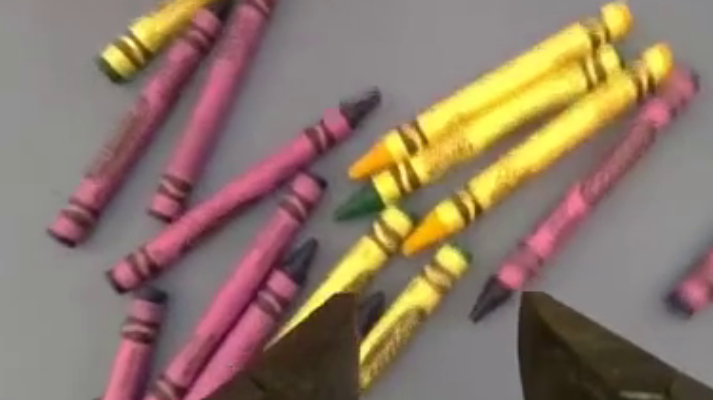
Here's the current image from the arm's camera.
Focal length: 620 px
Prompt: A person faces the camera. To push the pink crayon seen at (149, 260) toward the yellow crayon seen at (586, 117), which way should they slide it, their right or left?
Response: left

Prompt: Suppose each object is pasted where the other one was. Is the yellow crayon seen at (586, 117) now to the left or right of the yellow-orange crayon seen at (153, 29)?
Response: left

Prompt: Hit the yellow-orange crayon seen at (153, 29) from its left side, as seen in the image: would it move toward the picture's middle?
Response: yes

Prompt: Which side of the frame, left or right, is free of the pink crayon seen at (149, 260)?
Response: right

